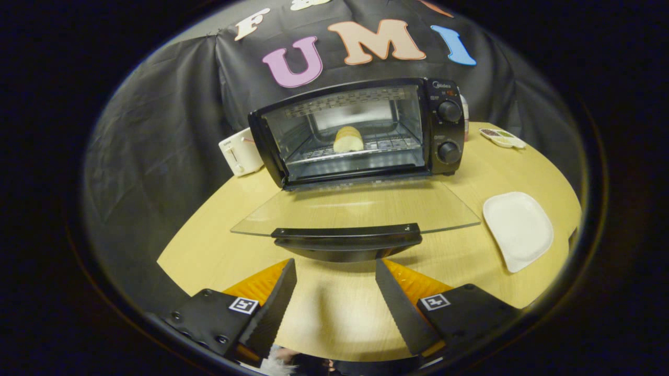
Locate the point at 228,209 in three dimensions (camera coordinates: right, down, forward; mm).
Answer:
(-306, 45, 399)

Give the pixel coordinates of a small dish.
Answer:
(503, 137)

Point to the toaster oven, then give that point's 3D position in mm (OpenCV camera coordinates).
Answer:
(444,131), at (167, -116, 216)

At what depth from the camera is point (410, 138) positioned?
31.3 cm

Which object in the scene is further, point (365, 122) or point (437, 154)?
point (365, 122)

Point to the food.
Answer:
(348, 139)

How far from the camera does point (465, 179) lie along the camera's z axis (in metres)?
0.27

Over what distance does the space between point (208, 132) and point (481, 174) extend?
3.631 ft

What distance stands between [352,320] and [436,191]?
26.6 centimetres

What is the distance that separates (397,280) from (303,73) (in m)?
0.86

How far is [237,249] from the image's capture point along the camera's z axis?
0.26 m

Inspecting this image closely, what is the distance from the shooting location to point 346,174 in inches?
12.24

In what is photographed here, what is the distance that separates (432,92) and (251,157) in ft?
1.85

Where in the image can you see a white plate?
(519, 228)

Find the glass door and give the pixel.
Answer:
[355,206]

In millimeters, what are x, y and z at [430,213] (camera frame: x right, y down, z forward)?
(142, 33, 236)

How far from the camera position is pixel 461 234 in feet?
0.61

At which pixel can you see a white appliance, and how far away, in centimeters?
(240,151), 49.7 centimeters

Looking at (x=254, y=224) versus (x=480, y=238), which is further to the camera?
(x=254, y=224)

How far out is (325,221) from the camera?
275 millimetres

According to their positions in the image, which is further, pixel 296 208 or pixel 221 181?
pixel 221 181

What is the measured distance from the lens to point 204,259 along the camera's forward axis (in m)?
0.25

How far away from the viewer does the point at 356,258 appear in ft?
0.50
